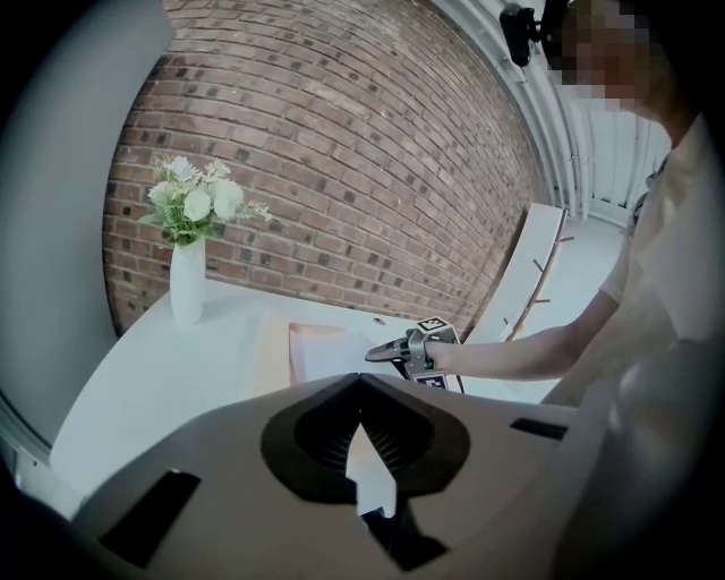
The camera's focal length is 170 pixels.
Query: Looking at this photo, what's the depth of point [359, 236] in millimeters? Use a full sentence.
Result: The camera's distance to point [359, 236] comes out to 631 mm.
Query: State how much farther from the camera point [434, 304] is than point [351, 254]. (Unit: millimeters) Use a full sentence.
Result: Point [434, 304] sits deeper in the scene than point [351, 254], by 346 mm.
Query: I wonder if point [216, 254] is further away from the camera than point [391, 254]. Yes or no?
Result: no
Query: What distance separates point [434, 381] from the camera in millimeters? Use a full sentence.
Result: Relative to the camera, point [434, 381] sits at a depth of 246 mm.
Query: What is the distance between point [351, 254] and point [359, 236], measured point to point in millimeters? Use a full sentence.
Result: Point [359, 236] lies at a distance from point [351, 254] of about 76 mm.
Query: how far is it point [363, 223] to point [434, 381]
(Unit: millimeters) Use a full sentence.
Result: The actual distance between point [363, 223] and point [434, 381] is close to 552 mm.
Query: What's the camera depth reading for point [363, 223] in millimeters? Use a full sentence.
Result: Point [363, 223] has a depth from the camera of 614 mm.
